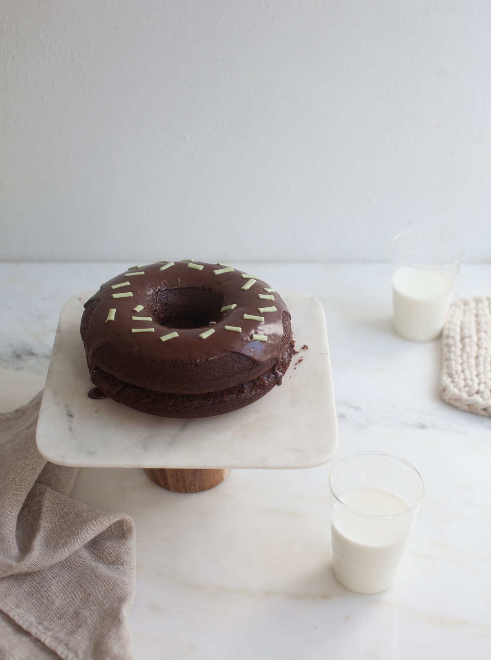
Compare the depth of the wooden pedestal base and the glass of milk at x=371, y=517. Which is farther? wooden pedestal base
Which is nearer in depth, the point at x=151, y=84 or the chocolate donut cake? chocolate donut cake
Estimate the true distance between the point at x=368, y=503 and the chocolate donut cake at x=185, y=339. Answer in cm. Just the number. 22.5
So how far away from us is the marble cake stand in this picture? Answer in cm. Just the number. 82.6
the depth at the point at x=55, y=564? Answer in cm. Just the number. 83.5
